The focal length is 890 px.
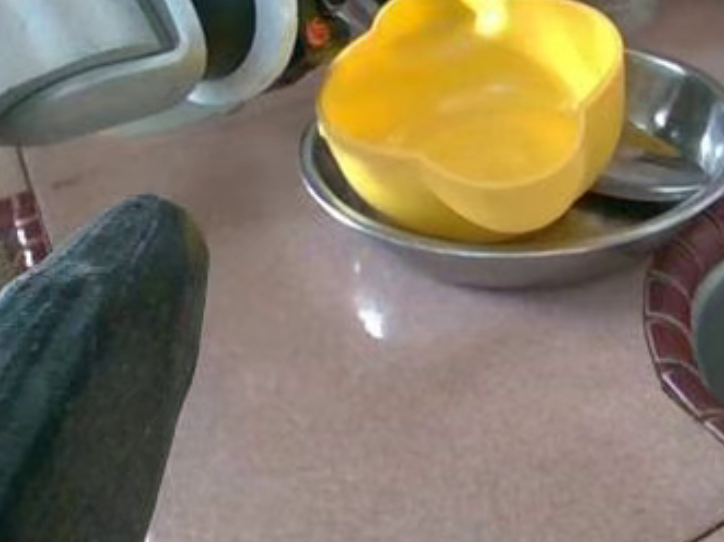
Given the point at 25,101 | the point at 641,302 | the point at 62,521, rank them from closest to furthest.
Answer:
the point at 62,521 < the point at 25,101 < the point at 641,302

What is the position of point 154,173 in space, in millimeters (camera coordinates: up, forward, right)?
(44, 398, -93)

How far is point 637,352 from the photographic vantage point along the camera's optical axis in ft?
0.868

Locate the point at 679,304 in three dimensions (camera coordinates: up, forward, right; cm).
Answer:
(-1.1, 28.5, 10.5)

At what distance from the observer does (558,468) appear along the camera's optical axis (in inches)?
9.28

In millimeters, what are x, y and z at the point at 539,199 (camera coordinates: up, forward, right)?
(22, 263, 54)

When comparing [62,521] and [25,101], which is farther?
[25,101]

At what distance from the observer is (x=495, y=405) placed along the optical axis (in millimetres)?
257

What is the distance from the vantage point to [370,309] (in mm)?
300

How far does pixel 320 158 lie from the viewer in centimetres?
33.0

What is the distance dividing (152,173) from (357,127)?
12.3 cm

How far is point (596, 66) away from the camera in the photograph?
1.036 ft

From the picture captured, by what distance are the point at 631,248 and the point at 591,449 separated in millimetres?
67

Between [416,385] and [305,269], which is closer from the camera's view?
[416,385]

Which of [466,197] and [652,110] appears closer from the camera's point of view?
[466,197]

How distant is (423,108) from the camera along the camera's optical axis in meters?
0.340

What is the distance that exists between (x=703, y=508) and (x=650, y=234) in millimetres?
84

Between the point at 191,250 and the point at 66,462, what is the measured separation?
0.033 meters

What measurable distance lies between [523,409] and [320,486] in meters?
0.061

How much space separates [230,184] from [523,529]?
0.686 feet

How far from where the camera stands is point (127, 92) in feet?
0.791

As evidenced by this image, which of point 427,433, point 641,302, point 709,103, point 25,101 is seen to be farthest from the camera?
point 709,103

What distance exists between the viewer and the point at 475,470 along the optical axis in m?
0.240
